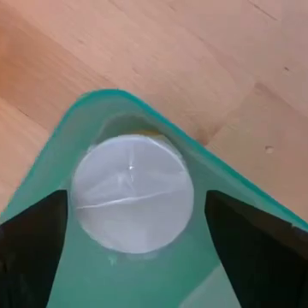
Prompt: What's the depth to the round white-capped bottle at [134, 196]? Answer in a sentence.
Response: The camera's distance to the round white-capped bottle at [134, 196] comes out to 10.0 cm.

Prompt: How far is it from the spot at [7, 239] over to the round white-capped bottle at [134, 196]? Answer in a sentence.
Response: From the spot at [7, 239] to the round white-capped bottle at [134, 196] it is 4.8 cm.

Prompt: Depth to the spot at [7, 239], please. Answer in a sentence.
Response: Measured from the camera, the spot at [7, 239] is 6.1 cm away.

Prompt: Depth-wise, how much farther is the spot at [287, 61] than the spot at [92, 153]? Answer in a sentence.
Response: The depth of the spot at [287, 61] exceeds that of the spot at [92, 153] by 6.0 cm.

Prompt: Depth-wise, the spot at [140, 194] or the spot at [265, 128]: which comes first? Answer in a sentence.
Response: For the spot at [140, 194] versus the spot at [265, 128], closer to the camera is the spot at [140, 194].

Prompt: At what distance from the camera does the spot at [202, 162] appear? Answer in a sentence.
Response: The spot at [202, 162] has a depth from the camera of 16.8 cm.

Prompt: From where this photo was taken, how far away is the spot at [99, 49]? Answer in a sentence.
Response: The z-distance from the camera to the spot at [99, 49] is 15.8 cm.

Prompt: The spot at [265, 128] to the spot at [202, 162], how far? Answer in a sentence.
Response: The segment joining the spot at [265, 128] and the spot at [202, 162] has a length of 3.9 cm.

